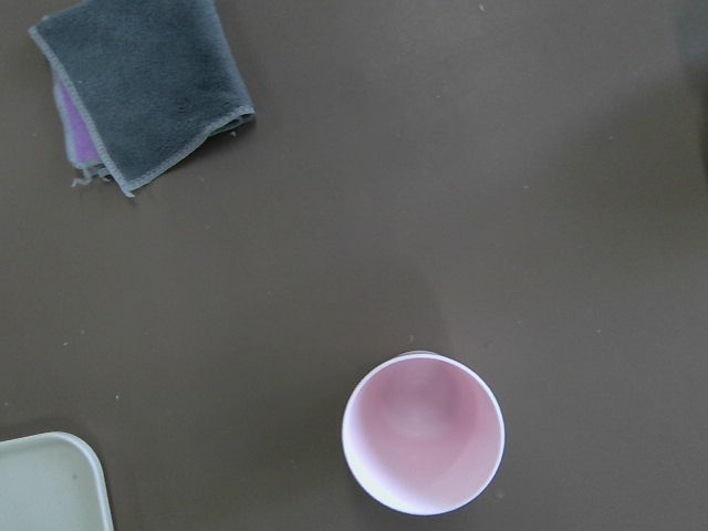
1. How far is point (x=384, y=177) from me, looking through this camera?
About 0.332m
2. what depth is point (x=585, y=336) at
About 0.315m
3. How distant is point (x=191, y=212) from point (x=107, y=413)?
About 0.149m
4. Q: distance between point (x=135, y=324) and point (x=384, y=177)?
About 0.196m
